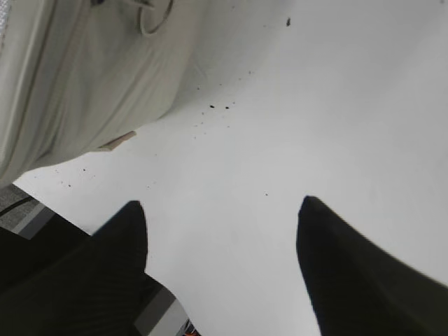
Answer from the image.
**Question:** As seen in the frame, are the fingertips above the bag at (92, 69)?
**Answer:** No.

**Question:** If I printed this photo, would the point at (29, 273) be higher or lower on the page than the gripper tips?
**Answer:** In the photo, the point at (29, 273) appears lower than the gripper tips.

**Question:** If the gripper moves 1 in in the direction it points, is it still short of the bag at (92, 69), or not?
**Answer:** yes

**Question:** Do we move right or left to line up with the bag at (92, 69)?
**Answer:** To reach the bag at (92, 69), the hand has to go left.

